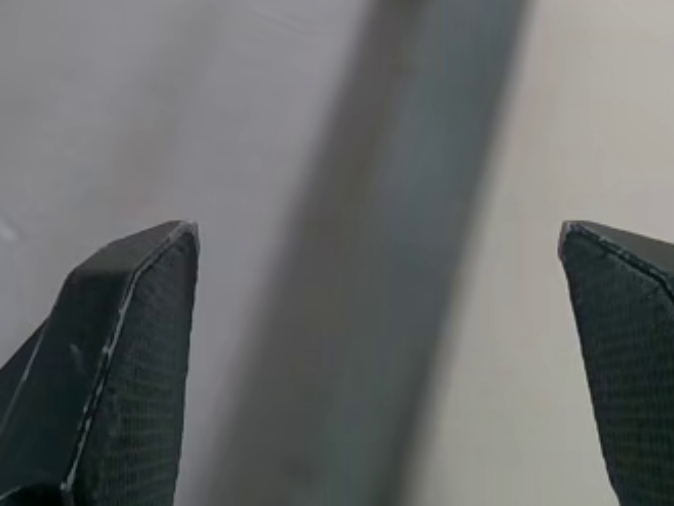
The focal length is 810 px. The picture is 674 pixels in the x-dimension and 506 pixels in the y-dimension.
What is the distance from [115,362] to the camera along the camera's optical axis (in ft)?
0.23

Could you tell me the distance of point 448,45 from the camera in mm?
135

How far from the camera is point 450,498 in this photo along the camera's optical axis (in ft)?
0.34

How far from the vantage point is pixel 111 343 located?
6.9cm

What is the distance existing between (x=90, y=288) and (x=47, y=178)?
0.276 feet

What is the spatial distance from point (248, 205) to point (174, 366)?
0.210 feet

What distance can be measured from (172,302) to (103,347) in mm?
22

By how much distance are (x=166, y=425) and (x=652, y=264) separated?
0.168ft

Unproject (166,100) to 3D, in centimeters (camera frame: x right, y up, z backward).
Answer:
(-3.4, 3.1, -15.9)

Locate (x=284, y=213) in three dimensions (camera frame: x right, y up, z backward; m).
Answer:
(-0.009, 0.007, -0.146)

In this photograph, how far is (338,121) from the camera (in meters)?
0.15

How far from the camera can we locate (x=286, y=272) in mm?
139

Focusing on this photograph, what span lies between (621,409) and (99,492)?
0.06 m

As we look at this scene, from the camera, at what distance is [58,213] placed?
14.8cm

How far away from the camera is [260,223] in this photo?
0.478 feet

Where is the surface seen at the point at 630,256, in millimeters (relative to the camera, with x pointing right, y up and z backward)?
(30, 0, -85)

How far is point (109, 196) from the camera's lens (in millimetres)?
150

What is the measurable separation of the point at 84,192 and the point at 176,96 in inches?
1.06
